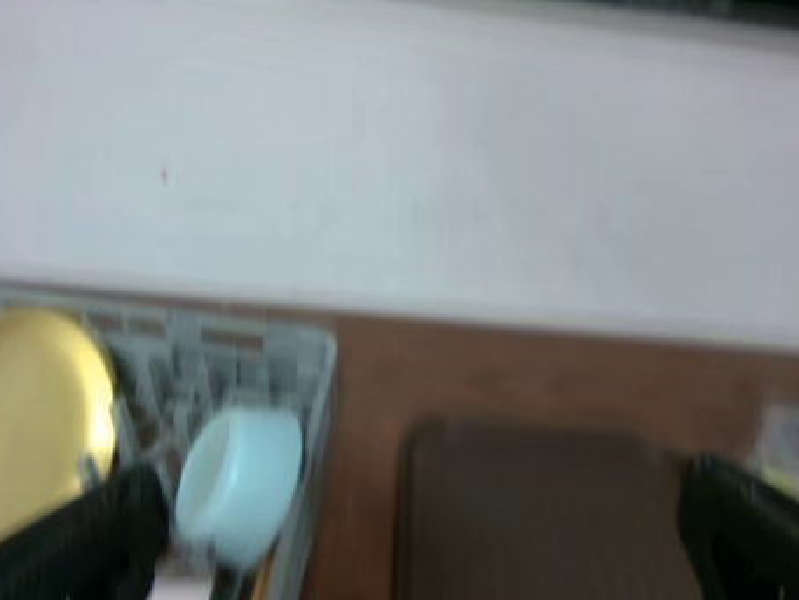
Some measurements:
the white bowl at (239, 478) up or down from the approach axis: down
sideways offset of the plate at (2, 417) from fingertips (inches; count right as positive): -11.6
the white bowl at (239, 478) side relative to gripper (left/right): left
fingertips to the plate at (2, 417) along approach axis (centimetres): 25.0
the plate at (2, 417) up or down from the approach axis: down
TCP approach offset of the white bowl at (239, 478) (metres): 0.214
